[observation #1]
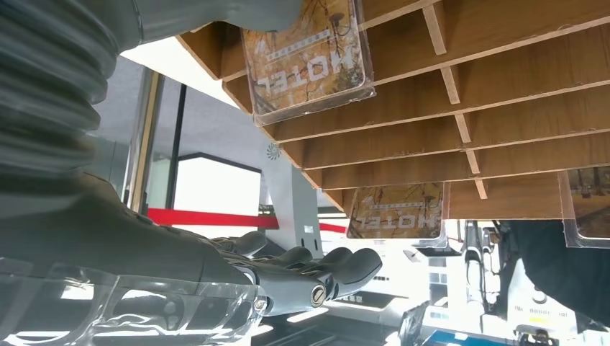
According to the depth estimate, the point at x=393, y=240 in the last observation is 16 cm from the camera.
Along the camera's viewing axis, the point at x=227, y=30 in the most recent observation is 14 cm out.
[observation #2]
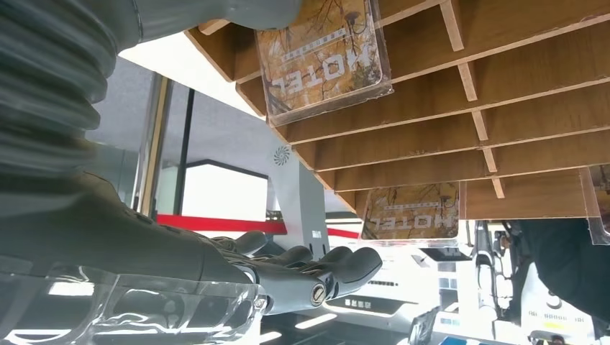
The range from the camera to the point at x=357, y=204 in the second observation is 21 cm.
